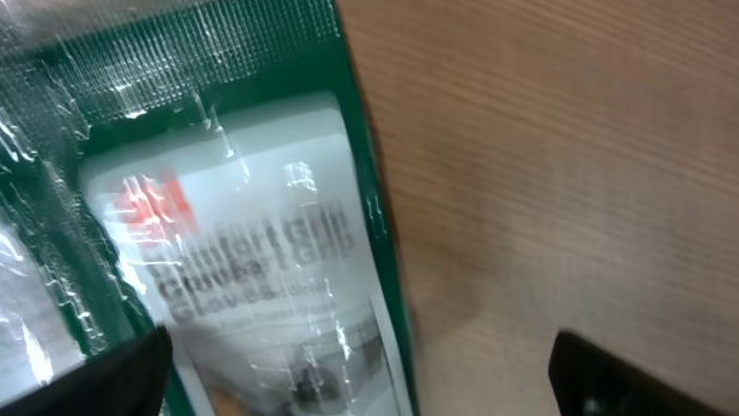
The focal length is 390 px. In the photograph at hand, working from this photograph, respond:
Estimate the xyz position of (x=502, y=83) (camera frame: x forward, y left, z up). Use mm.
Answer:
(105, -35, 33)

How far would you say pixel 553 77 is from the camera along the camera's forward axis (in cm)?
10.6

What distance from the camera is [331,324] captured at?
0.114 metres

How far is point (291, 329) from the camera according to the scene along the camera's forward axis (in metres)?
0.113

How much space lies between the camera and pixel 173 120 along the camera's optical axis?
9.9cm

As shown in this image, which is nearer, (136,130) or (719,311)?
(136,130)

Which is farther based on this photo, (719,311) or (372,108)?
(719,311)

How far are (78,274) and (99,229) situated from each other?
0.015 meters

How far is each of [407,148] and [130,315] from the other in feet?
0.296

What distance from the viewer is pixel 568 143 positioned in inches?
4.32

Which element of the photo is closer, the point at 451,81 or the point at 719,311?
the point at 451,81

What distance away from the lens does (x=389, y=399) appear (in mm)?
121

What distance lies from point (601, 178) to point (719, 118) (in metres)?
0.037

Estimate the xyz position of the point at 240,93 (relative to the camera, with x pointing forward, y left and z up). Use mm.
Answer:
(99, 33, 29)

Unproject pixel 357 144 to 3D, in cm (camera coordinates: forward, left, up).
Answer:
(10.5, 0.3, 1.7)

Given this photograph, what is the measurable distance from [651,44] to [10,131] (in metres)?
0.169

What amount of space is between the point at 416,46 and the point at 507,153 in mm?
38

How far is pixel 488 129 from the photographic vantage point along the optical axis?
0.107m

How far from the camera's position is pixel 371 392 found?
120 mm

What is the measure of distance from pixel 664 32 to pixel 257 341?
0.464 ft

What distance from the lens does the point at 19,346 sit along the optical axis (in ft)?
0.353
